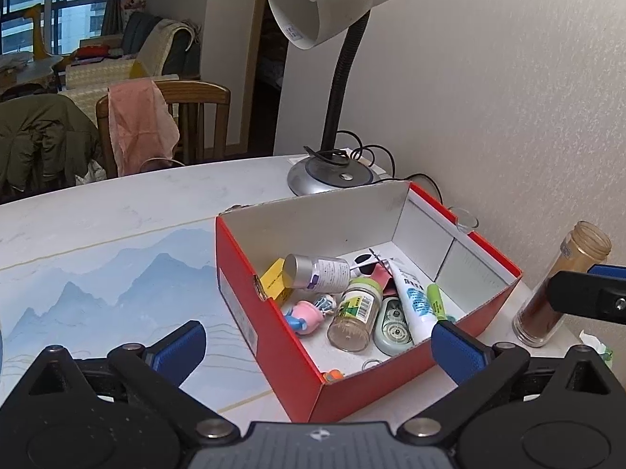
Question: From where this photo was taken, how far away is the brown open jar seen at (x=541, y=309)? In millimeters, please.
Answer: 400 mm.

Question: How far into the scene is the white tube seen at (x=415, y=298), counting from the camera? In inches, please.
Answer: 15.3 in.

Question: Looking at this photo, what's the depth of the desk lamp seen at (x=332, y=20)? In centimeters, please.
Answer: 34.5 cm.

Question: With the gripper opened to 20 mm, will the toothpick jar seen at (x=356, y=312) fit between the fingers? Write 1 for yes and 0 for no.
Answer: 0

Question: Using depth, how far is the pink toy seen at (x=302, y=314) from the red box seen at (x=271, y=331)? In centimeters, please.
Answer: 8.8 cm.

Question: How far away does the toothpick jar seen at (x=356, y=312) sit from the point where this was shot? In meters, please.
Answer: 0.367 m.

